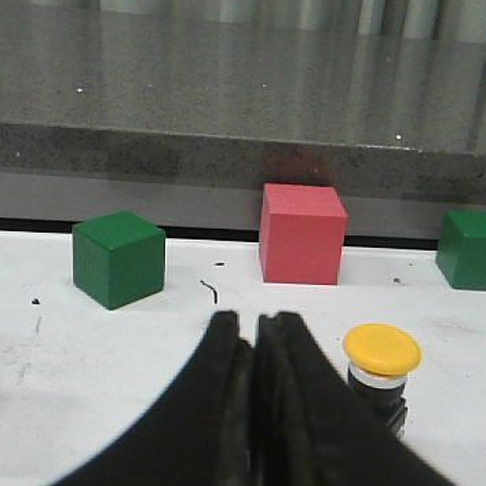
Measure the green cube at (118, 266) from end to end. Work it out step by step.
Physical size ≈ 7.0 cm
Endpoints: (117, 212), (120, 306)
Size in pixels = √((120 − 117)² + (306 − 212)²) = 94 px
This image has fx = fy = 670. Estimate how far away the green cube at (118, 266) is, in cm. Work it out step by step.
Depth = focal length × physical size ÷ size in pixels = 670 × 7.0 ÷ 94 = 49.9 cm
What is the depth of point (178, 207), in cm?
58.5
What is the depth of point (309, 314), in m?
0.494
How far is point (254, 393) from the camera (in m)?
0.112
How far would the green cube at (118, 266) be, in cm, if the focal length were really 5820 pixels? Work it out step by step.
Depth = focal length × physical size ÷ size in pixels = 5820 × 7.0 ÷ 94 = 433.4 cm
